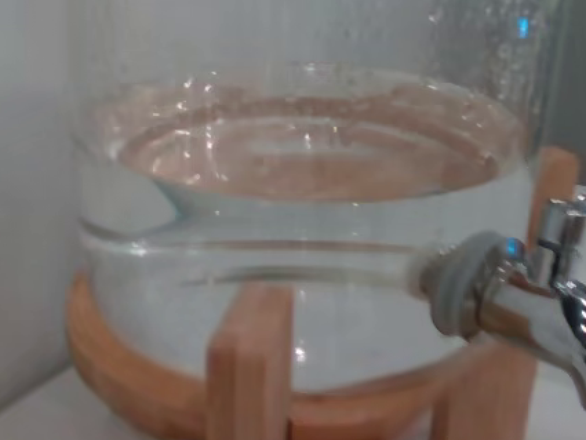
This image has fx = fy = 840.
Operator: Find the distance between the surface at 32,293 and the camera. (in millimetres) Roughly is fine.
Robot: ~401 mm
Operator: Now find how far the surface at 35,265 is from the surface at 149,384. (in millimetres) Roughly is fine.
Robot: ~179 mm
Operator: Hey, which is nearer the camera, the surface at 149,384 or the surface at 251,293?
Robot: The surface at 251,293
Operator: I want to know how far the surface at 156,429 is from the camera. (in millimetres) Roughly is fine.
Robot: ~237 mm
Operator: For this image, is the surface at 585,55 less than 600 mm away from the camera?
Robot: No
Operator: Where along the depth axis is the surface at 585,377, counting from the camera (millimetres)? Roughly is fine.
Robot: ~209 mm
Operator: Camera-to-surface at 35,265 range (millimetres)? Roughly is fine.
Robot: ~398 mm
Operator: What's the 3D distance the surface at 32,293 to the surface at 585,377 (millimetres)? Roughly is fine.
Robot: ~273 mm
